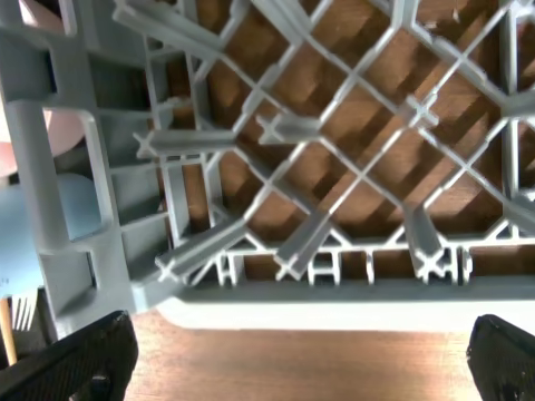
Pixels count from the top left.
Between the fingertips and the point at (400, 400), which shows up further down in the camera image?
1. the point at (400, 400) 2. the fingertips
1. the point at (400, 400)
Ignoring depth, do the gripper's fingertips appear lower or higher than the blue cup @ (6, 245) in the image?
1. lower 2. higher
1. lower
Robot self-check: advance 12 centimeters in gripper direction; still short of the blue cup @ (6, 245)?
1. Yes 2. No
2. No
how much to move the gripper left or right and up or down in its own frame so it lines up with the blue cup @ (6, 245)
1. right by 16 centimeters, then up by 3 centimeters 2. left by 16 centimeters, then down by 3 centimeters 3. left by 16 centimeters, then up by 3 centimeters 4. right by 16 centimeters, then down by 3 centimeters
2. left by 16 centimeters, then down by 3 centimeters
